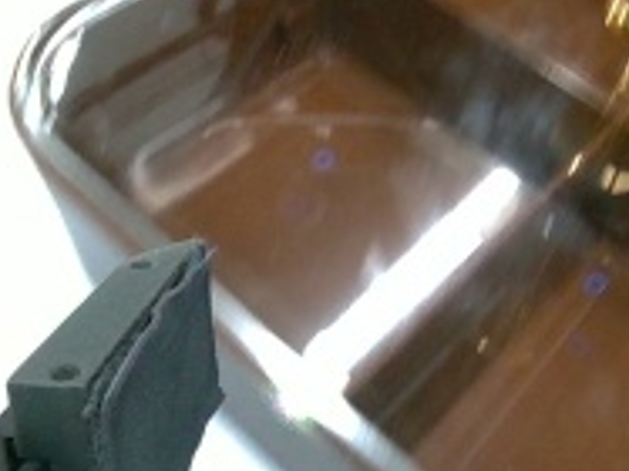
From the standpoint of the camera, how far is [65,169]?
179 millimetres

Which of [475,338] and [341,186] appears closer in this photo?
[475,338]

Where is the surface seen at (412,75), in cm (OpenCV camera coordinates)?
(3.5, -5.7, 26.0)

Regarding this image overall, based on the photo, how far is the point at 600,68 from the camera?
0.28 metres

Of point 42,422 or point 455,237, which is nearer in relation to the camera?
point 42,422

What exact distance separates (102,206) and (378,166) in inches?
4.23

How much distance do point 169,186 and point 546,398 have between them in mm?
137

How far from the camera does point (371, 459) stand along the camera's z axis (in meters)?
0.13

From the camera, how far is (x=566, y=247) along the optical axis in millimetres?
232

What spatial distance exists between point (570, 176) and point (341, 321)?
0.09 m

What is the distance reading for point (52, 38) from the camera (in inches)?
8.07

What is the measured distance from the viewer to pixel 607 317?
21.9 centimetres

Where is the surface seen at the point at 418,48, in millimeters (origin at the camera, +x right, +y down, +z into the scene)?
(36, -64, 250)

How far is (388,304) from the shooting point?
8.73 inches

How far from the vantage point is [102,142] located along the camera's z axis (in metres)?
0.24

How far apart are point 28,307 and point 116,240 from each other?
6.6 centimetres

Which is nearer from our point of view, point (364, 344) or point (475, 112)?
point (364, 344)
